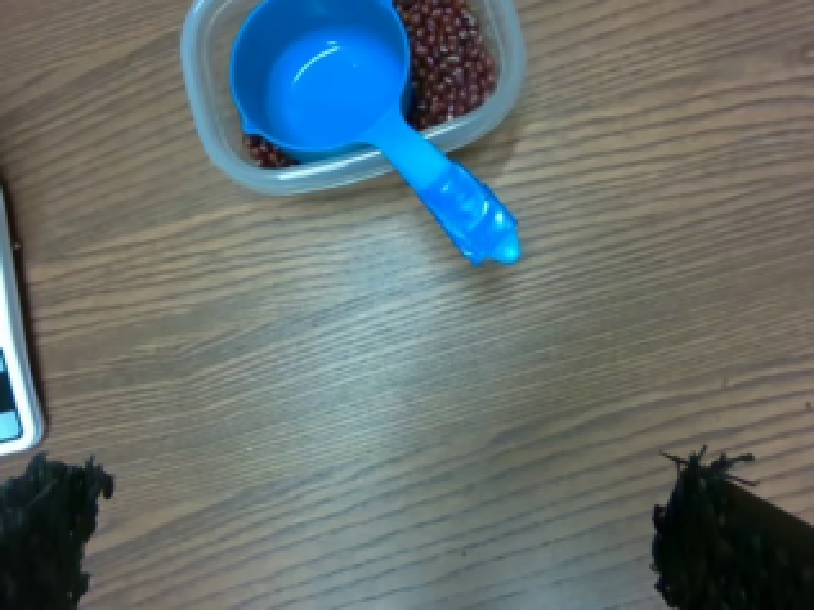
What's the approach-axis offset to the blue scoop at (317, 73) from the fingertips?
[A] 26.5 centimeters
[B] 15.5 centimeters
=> [A] 26.5 centimeters
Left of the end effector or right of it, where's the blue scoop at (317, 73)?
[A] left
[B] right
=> [A] left
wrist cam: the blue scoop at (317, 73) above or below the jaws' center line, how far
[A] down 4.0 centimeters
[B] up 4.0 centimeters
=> [B] up 4.0 centimeters
